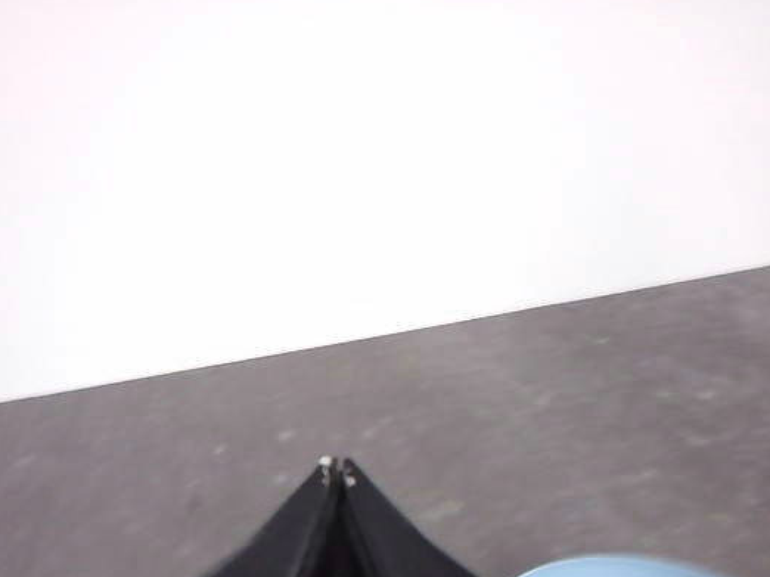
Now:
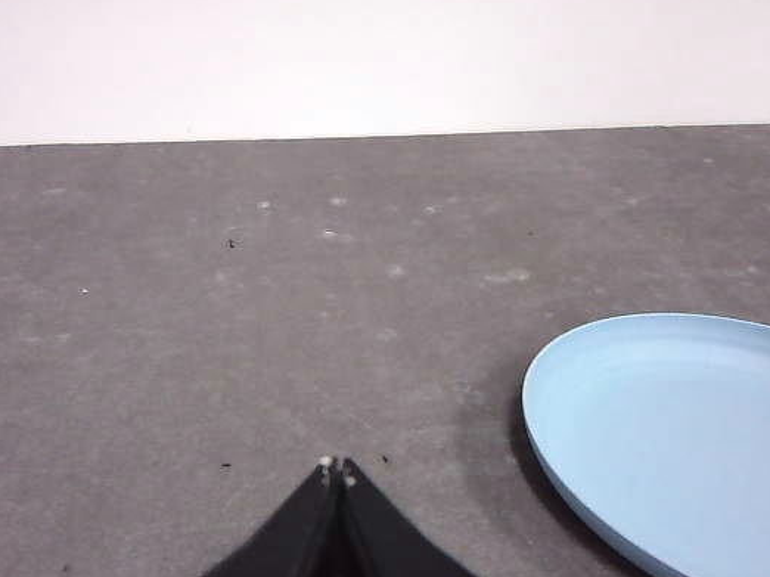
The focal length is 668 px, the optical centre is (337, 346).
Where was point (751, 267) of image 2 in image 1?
[649, 471]
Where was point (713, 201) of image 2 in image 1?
[612, 393]
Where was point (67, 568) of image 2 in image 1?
out of view
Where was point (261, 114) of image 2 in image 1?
[210, 346]
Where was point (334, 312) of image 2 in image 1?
out of view
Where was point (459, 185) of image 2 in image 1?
[392, 401]
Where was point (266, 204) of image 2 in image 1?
[221, 449]
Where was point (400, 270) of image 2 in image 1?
hidden
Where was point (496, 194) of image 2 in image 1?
[425, 408]
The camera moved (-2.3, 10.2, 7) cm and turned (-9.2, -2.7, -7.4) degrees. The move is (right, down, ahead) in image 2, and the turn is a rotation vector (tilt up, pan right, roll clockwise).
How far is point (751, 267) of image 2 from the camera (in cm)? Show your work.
In image 1: (649, 471)
Lens distortion: small
With the camera's turn undone = (649, 471) rotated by (9.2, 2.7, 7.4) degrees = (669, 405)
Shift in y = 405 - 267 = 138 px
Pixels from centre = 405 - 346 = 59 px
Depth = (focal length * move down - pixels from centre * move ahead) / shift = (668 * 10.2 - 59 * 7) / 138 = (6813.6 - 413) / 138 = 6400.6 / 138 = 46.4 cm
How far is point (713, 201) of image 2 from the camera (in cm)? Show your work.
In image 1: (612, 393)
Lens distortion: small
With the camera's turn undone = (612, 393) rotated by (9.2, 2.7, 7.4) degrees = (647, 323)
Shift in y = 323 - 201 = 122 px
Pixels from centre = 323 - 346 = -23 px
Depth = (focal length * move down - pixels from centre * move ahead) / shift = (668 * 10.2 - (-23) * 7) / 122 = (6813.6 - (-161)) / 122 = 6974.6 / 122 = 57.2 cm
